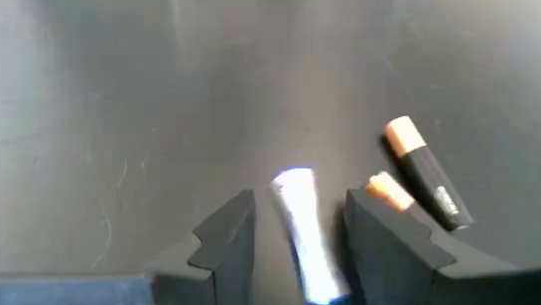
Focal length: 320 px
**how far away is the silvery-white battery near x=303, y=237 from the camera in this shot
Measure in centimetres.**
I'd estimate 10.6 cm.

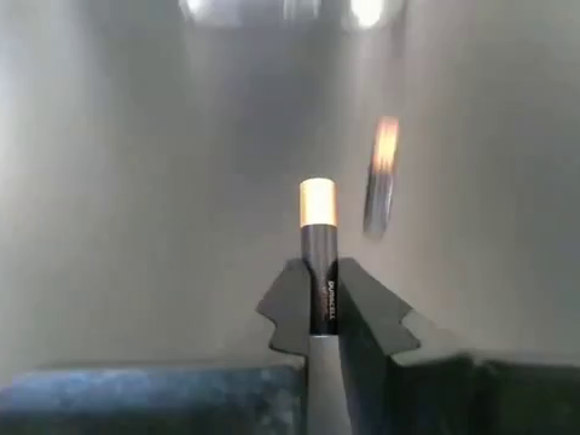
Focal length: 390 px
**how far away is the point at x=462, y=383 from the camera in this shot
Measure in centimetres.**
I'd estimate 4.4 cm.

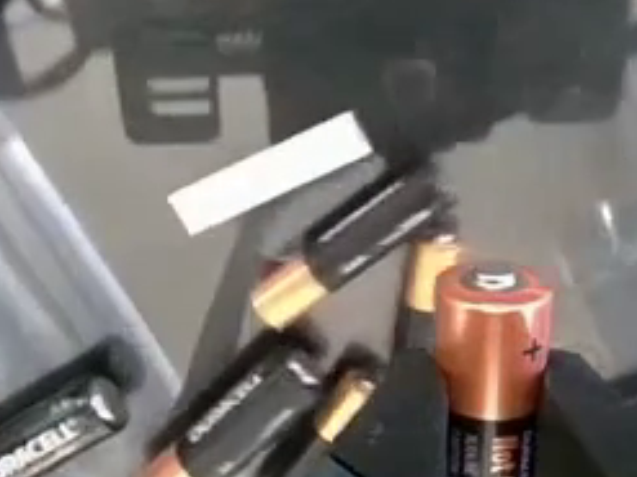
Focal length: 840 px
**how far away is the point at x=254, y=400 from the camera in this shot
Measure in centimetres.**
I'd estimate 18.6 cm.

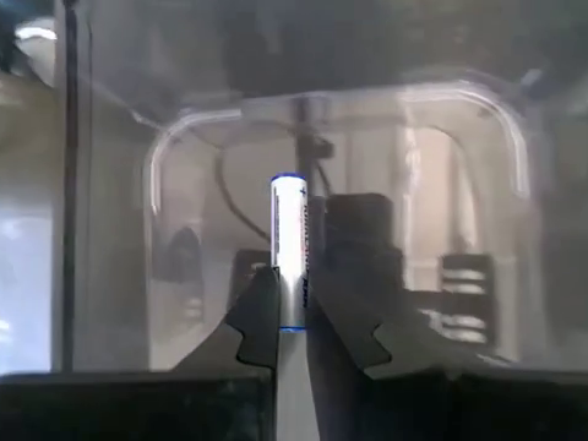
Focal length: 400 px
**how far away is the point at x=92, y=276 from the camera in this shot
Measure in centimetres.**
I'd estimate 17.5 cm.

